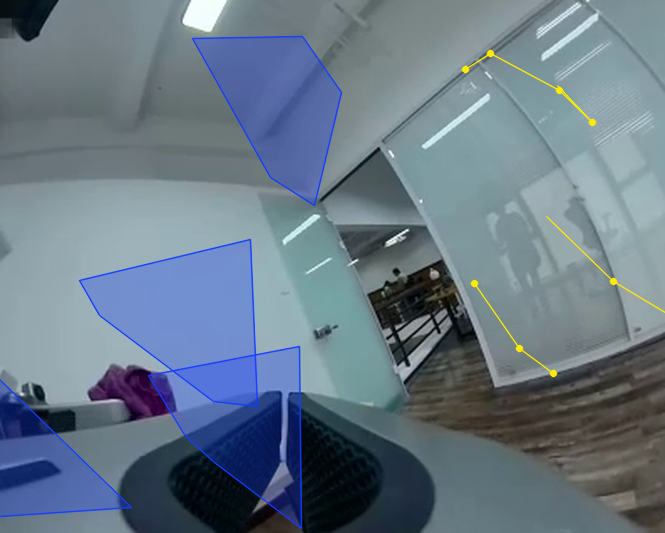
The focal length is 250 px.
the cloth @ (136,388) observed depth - 0.2 meters.
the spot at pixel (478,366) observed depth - 2.5 meters.
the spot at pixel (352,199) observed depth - 3.9 meters.
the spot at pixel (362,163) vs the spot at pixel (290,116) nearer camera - The spot at pixel (362,163).
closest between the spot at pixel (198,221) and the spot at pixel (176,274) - The spot at pixel (176,274).
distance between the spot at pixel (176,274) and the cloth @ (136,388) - 1.5 meters.
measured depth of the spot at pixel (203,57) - 1.7 meters.
